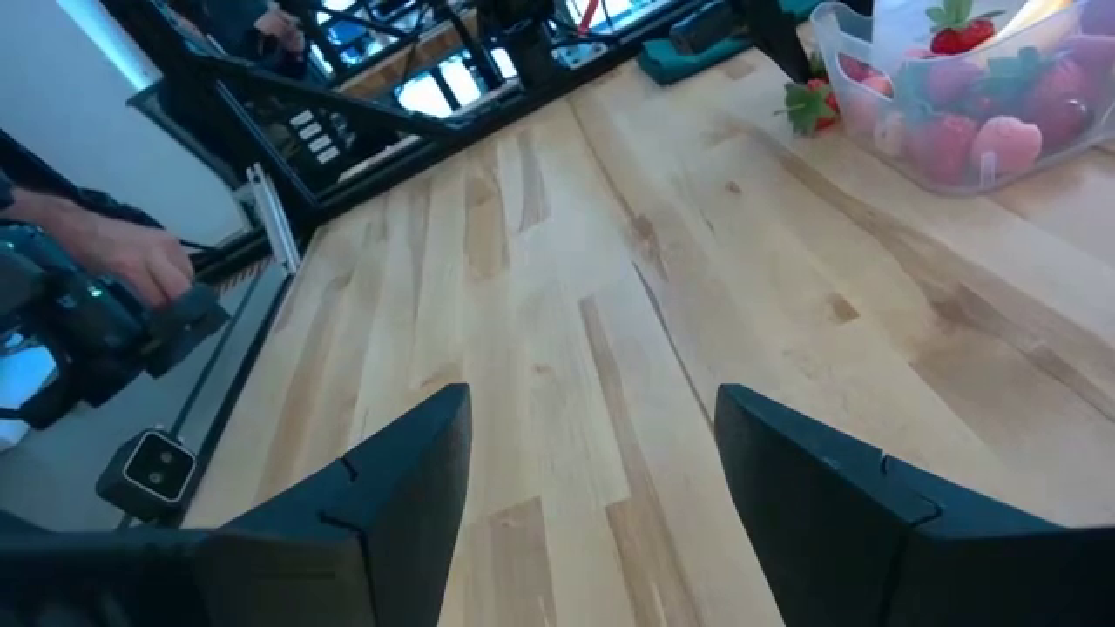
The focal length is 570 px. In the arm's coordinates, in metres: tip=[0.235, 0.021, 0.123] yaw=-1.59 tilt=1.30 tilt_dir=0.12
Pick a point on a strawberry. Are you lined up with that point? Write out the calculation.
Strawberry: at (962, 32)
Going straight down, the gripper lands: below the picture
Error right in the picture ≈ 0.206 m
Error up in the picture ≈ 0.284 m
Picture right, in the arm's axes = (cos(yaw), sin(yaw)) = (cos(-1.59), sin(-1.59)) = (-0.019, -1.000)
Picture up, in the arm's axes = (-sin(yaw), cos(yaw)) = (1.000, -0.019)
Move = error right · picture right + error up · picture up = 0.206 · (-0.019, -1.000) + 0.284 · (1.000, -0.019) = (0.280, -0.211) m
New position = tip + move = (0.235, 0.021) + (0.280, -0.211) = (0.515, -0.190) m
Distance to move = √(0.280² + (-0.211)²) = 0.351 m
Lined up (within 0.02 m)? 0.351 ≥ 0.02, so no
